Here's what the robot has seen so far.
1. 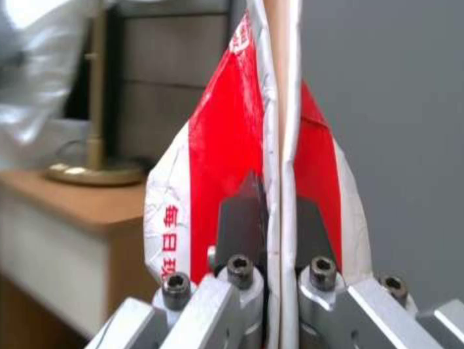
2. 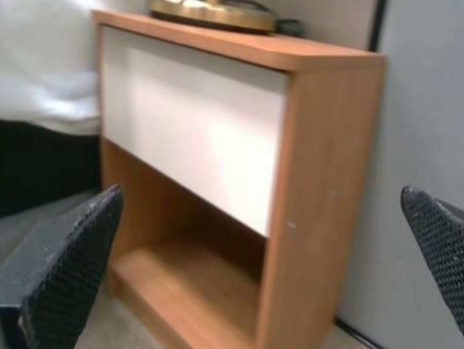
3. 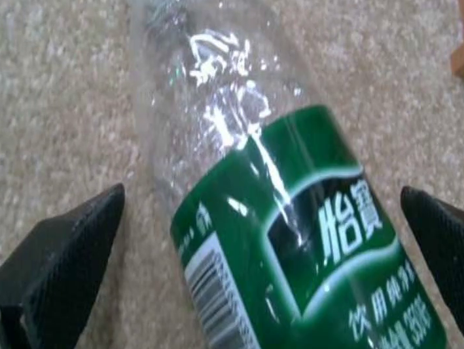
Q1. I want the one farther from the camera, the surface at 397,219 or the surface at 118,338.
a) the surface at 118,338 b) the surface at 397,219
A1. b

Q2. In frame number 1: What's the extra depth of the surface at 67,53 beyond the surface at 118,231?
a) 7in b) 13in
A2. b

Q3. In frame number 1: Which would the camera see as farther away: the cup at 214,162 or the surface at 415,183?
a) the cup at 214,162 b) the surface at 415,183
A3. b

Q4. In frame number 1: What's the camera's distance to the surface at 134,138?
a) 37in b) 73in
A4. a

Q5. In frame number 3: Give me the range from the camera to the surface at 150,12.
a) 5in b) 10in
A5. a

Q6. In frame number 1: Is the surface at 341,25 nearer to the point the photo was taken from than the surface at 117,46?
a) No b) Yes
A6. b

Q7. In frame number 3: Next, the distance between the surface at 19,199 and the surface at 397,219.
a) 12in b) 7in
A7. b

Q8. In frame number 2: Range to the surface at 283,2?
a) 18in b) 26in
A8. b

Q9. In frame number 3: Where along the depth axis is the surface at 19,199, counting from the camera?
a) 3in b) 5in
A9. b

